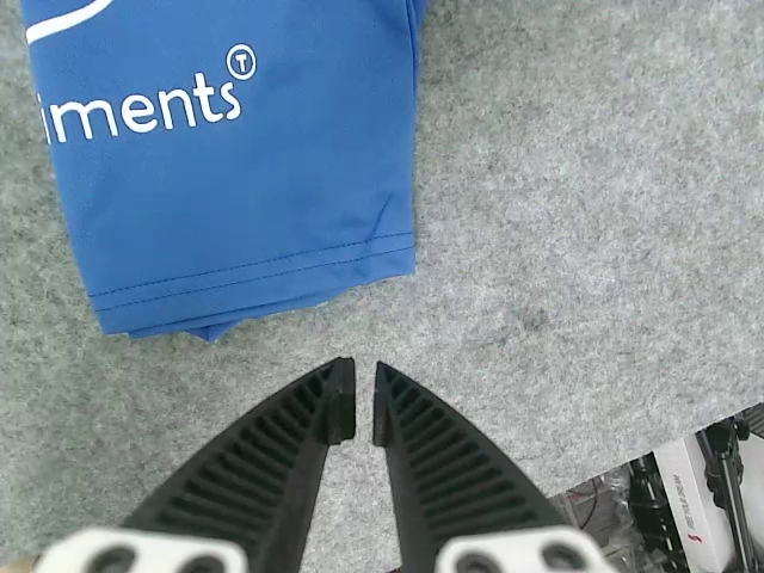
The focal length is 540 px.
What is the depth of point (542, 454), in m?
0.294
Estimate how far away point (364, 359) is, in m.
0.264
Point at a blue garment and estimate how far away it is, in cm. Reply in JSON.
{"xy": [232, 136], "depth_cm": 21.1}
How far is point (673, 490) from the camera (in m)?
1.103
